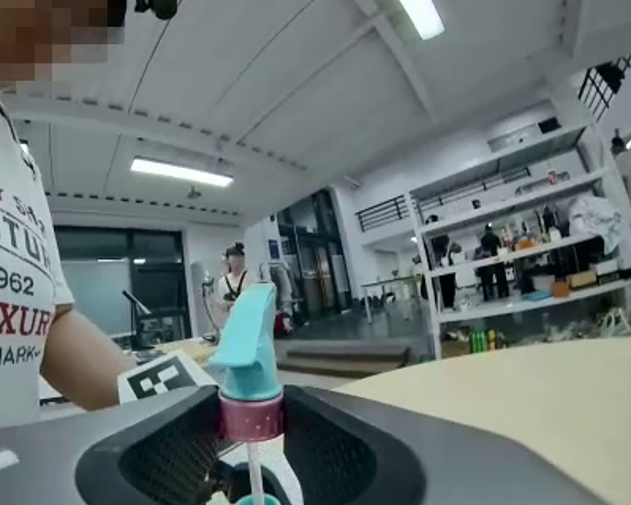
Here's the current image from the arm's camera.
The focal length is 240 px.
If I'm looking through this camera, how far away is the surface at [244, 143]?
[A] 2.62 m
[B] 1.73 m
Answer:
[A] 2.62 m
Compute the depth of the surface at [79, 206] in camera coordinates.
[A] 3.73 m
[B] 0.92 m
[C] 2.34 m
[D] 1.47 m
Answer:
[C] 2.34 m
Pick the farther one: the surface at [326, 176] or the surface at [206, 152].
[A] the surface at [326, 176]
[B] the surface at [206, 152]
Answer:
[A] the surface at [326, 176]
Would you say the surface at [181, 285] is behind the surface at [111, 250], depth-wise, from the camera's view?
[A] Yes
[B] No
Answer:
[A] Yes
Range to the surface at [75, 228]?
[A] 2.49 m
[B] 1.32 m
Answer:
[A] 2.49 m
